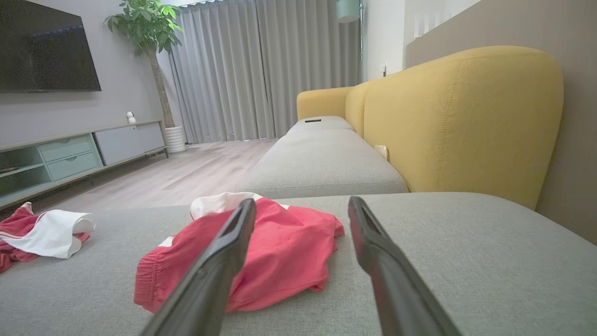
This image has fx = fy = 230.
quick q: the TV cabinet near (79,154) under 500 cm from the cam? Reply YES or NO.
YES
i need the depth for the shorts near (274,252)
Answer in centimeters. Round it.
23
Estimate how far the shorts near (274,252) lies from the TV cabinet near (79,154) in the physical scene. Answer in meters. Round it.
2.54
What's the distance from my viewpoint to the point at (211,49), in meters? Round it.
3.57
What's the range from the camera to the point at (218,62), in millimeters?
3636
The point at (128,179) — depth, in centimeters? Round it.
224
